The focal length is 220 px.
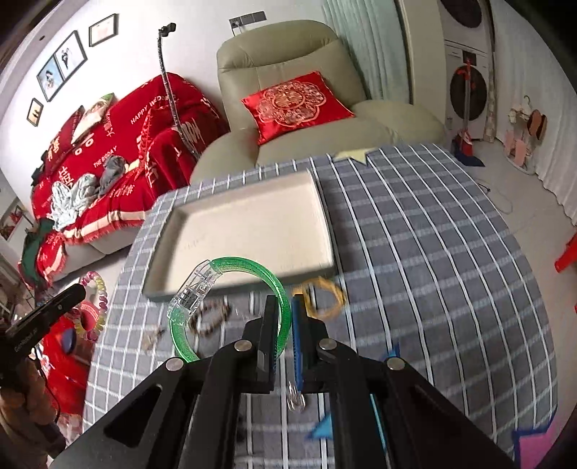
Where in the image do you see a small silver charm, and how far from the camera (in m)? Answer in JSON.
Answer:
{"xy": [296, 398], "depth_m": 0.191}

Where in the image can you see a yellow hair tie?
(321, 296)

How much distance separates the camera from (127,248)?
4.720 feet

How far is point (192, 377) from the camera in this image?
6.0 cm

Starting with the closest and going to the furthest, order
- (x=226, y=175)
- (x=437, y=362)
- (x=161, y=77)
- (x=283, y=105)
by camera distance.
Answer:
(x=437, y=362) → (x=226, y=175) → (x=283, y=105) → (x=161, y=77)

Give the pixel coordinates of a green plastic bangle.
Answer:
(236, 263)

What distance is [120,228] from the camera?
3.258 ft

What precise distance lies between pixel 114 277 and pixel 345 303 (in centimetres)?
167.3

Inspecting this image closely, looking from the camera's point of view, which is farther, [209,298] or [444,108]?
[444,108]

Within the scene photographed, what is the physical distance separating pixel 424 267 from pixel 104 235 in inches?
60.36

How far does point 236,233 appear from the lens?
0.363 m

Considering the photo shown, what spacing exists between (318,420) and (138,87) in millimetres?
2082

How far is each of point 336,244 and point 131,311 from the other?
370 millimetres

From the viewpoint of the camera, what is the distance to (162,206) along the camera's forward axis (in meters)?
0.506

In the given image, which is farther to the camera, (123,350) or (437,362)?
(123,350)

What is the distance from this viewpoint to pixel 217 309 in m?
0.285

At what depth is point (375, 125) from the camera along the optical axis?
2.217 feet

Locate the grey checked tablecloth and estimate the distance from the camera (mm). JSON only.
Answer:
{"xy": [432, 234], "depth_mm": 266}

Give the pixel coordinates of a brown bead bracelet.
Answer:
(213, 317)

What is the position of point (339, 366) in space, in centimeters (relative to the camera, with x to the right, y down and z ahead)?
(1.8, 3.8, 6.1)

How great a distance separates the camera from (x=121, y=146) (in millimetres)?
1203

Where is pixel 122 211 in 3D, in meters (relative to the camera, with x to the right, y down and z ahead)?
(-0.862, -0.188, 0.958)
